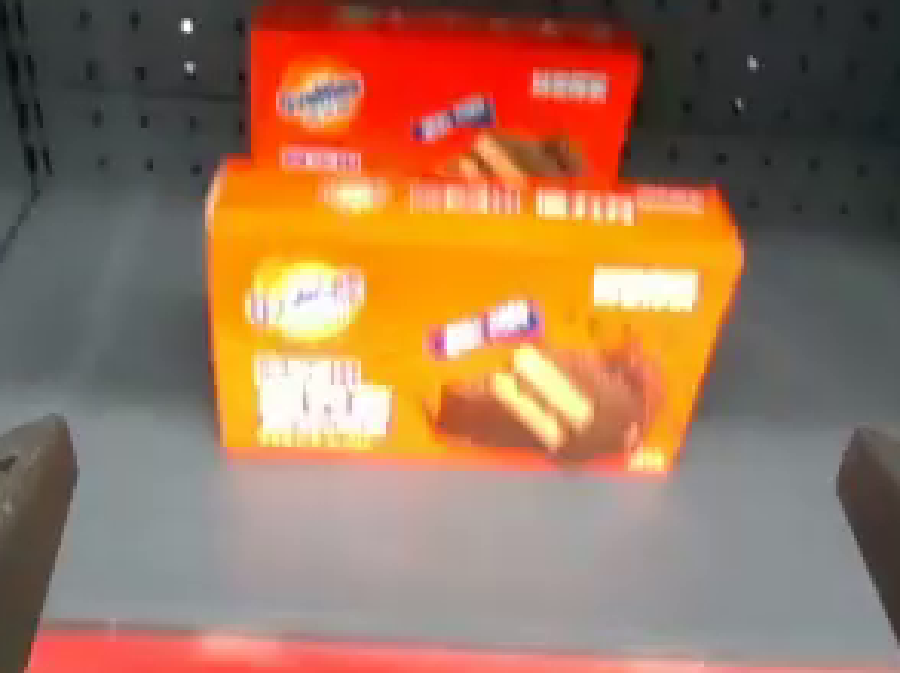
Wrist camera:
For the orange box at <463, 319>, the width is 10.4 cm.
